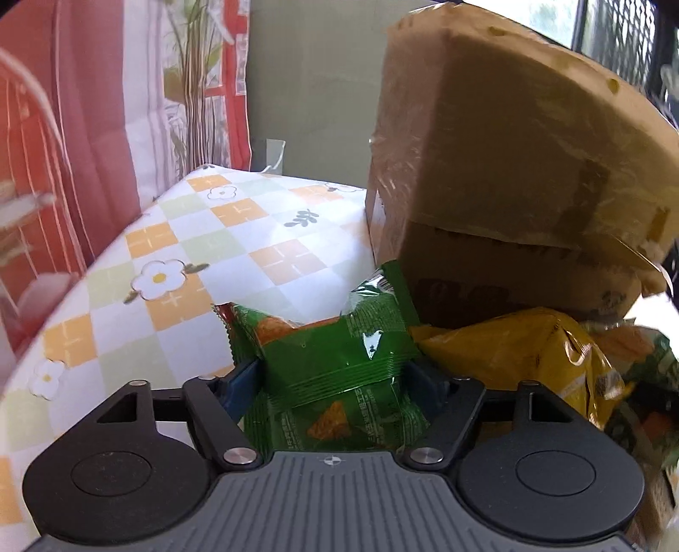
how far between pixel x=77, y=319 and pixel x=166, y=195
[cm] A rough figure will do. Leave out the unit.
Answer:
23
At what distance from the camera does pixel x=166, y=195 appear, in cm? A rough figure will do. Leave out the unit.
Answer:
38
What is the depth value of pixel x=139, y=330, in cm? A rough figure will do. Leave out the unit.
Answer:
22
depth of pixel x=313, y=319
[cm] A rough figure will do. Leave out the unit.
Answer:
25
In this picture, how far from the camera is pixel x=567, y=212, in cm? A rough figure will do. Leave out the unit.
Answer:
17
